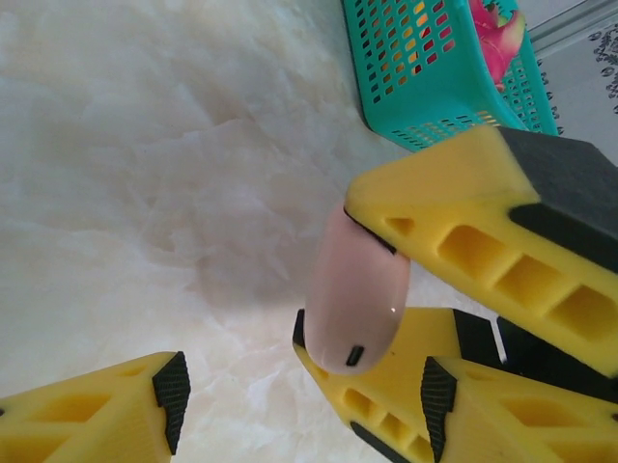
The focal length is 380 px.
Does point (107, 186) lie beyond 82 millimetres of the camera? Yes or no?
yes
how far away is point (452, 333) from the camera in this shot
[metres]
I'd estimate 0.135 metres.
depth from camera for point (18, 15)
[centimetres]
About 14.1 centimetres from the camera.
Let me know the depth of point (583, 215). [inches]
Estimated at 2.6 inches.
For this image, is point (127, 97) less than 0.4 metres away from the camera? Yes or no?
yes
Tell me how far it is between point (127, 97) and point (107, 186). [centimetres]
Straight line: 4.4 centimetres.
